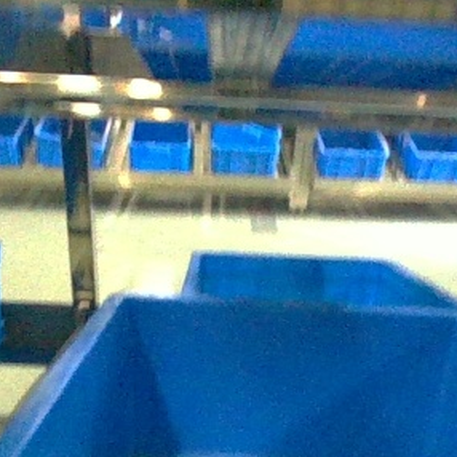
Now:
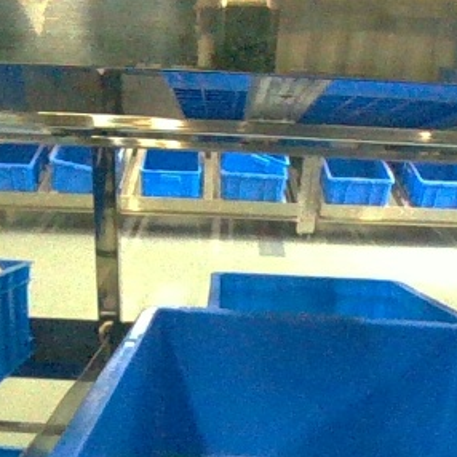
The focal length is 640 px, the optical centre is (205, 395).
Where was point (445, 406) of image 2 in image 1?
[436, 400]
